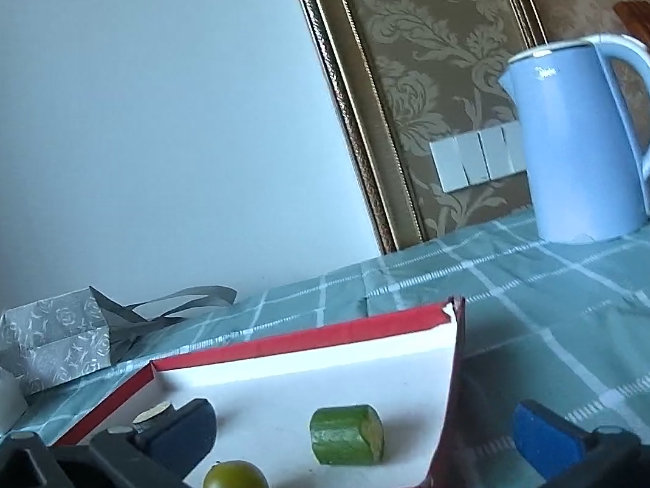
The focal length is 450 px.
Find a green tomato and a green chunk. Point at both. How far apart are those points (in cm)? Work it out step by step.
Green tomato: at (236, 477), depth ≈ 21.8 cm
Green chunk: at (348, 436), depth ≈ 22.8 cm
Difference in the image plane ≈ 6.3 cm
Depth difference = 22.8 - 21.8 = 1.0 cm
Straight-line distance = sqrt(difference in the image plane^2 + depth difference^2) = sqrt(6.3^2 + 1.0^2) = 6.4 cm
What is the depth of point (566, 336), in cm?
30.5
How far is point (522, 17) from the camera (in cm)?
67.8
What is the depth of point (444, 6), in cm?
67.4
